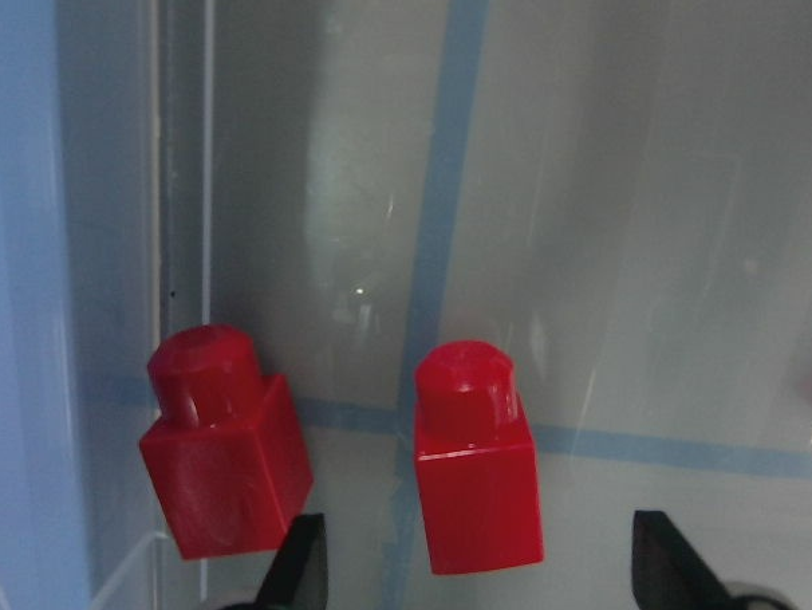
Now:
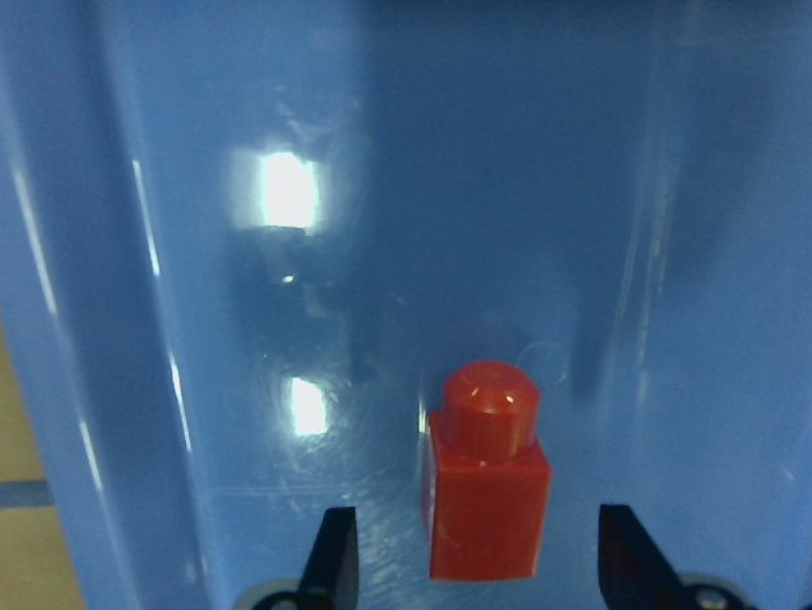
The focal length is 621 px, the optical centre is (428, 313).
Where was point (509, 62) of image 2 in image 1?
out of view
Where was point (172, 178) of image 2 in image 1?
out of view
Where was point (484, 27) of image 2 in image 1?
out of view
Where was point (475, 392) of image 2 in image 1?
moved
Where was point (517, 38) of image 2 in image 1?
out of view
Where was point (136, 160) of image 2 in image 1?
out of view
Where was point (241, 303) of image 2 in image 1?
out of view
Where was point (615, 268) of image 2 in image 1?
out of view
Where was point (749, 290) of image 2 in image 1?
out of view
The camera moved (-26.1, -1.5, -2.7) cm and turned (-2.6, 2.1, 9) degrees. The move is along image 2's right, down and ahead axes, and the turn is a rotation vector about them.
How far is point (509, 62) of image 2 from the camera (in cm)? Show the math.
Match in image 1: out of view, so can't triangulate
Estimated depth ≈ 15.4 cm
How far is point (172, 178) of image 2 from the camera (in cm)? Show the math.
Match in image 1: out of view, so can't triangulate
Estimated depth ≈ 15.5 cm
